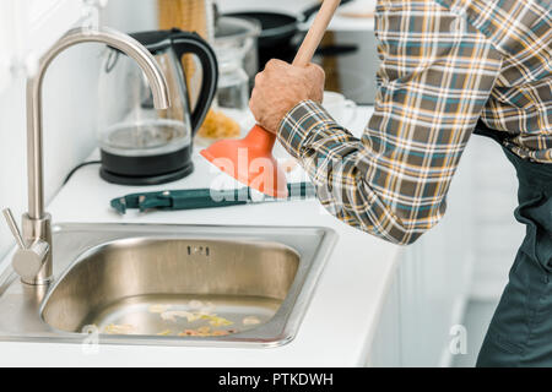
the electric kettle at (136, 114) real-world length = 26 cm
est. length of the curved faucet spout at (36, 139) = 36 cm
estimated depth of the electric kettle at (136, 114) = 260 cm
